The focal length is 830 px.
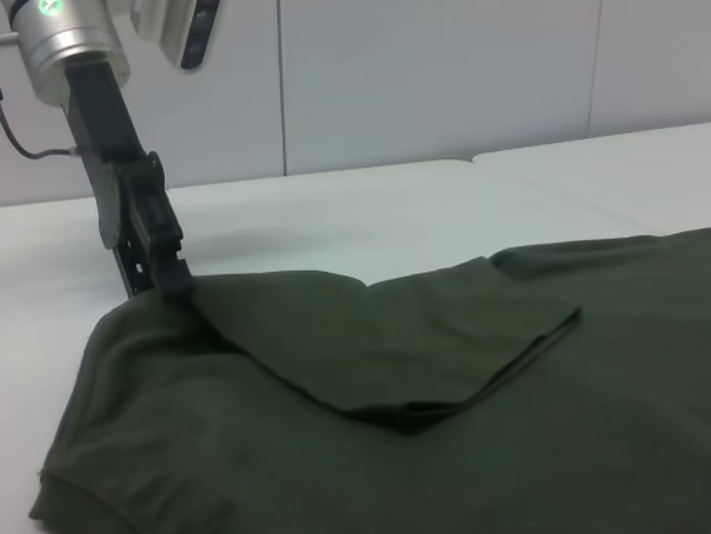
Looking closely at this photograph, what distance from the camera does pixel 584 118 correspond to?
1033 millimetres

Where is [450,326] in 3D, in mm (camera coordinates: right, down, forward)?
(56, 35, 490)

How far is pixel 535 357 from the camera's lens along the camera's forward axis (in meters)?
0.457

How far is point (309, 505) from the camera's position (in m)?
0.331

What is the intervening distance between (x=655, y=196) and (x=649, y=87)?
32.7cm

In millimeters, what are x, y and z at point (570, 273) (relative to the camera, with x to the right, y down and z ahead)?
(149, 5, 584)

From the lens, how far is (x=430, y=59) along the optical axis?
921 millimetres

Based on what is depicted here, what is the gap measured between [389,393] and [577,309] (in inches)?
6.28

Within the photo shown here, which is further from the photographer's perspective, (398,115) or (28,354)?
(398,115)

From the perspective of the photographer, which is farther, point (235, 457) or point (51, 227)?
point (51, 227)

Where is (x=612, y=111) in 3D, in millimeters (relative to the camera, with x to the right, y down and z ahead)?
(317, -191, 1047)

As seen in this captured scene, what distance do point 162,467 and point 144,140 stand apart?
529 millimetres

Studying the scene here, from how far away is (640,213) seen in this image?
73.8 centimetres

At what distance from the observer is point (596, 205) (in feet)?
2.507

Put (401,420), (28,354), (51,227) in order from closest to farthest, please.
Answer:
(401,420) → (28,354) → (51,227)

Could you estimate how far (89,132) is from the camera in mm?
504

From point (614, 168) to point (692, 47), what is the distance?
0.279m

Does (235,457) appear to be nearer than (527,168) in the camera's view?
Yes

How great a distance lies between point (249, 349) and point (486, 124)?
60.0cm

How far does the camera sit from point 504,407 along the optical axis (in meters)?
0.408

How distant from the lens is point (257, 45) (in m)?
0.839

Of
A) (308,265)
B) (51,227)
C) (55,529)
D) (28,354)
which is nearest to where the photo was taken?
(55,529)

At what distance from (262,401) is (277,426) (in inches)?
0.94
